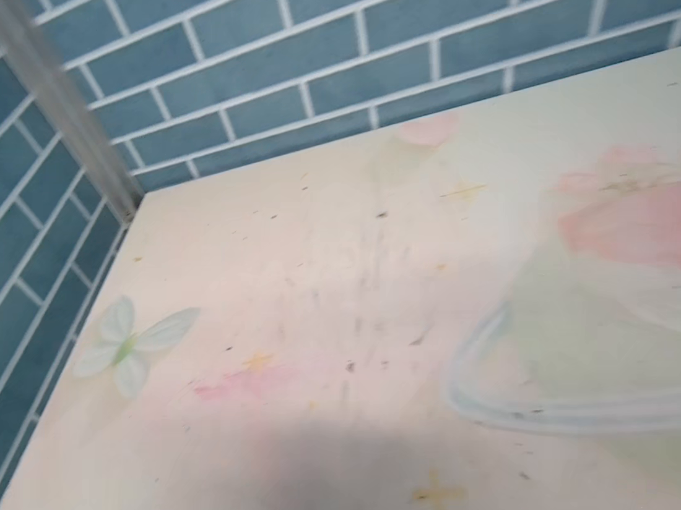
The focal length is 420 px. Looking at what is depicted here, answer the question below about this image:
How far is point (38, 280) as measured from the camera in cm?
38.1

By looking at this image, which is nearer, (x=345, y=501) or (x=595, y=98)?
(x=345, y=501)

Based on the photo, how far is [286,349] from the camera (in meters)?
0.277

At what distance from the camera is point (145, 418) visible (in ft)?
0.854

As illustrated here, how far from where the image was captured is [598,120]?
37.6 centimetres

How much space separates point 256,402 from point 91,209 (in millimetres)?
362

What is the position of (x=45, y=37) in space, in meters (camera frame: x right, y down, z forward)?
(-0.293, -0.201, 0.401)

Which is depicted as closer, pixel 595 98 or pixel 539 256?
pixel 539 256

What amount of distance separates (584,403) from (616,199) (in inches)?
5.73

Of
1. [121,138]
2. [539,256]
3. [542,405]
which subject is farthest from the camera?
[121,138]

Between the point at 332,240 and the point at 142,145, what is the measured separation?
0.925 ft

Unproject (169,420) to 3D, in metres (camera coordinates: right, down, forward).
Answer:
(-0.116, 0.105, 0.255)

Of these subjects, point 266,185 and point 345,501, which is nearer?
point 345,501

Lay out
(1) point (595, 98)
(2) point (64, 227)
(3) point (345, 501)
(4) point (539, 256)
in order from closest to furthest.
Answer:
(3) point (345, 501) → (4) point (539, 256) → (1) point (595, 98) → (2) point (64, 227)

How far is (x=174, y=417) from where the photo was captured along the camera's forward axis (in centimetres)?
25.7

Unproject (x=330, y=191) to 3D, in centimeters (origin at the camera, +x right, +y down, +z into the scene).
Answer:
(-1.4, -5.1, 39.8)

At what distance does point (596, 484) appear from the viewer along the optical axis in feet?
0.632

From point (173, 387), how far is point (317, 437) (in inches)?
4.59

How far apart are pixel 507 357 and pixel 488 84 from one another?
0.946ft

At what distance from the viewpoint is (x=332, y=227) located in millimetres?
359

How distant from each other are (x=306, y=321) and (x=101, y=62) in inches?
13.43

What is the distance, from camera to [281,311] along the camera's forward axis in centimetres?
30.3

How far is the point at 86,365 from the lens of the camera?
310 millimetres
